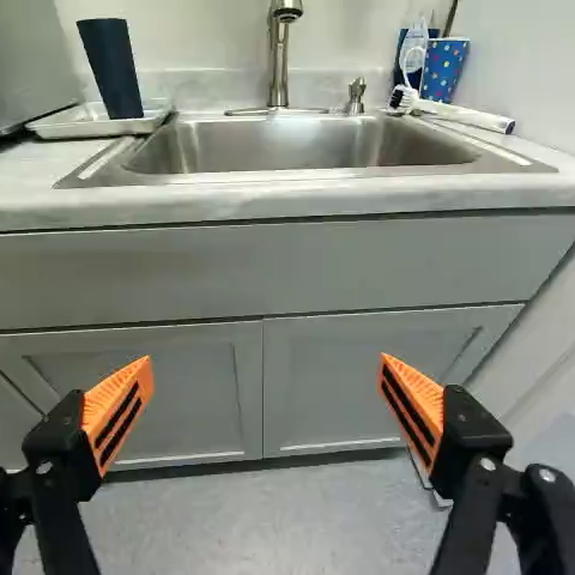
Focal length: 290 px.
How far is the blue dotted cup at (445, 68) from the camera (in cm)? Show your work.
Actual span ≈ 8.3 cm
Edge pixels: (425, 65), (461, 71)
Apparent span = sqrt((461 - 425)^2 + (71 - 65)^2) = 36 px
Depth = focal length * actual span / apparent span = 290 * 8.3 / 36 = 66.9 cm
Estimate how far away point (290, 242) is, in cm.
35.8
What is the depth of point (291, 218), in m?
0.349
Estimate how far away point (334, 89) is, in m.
0.750
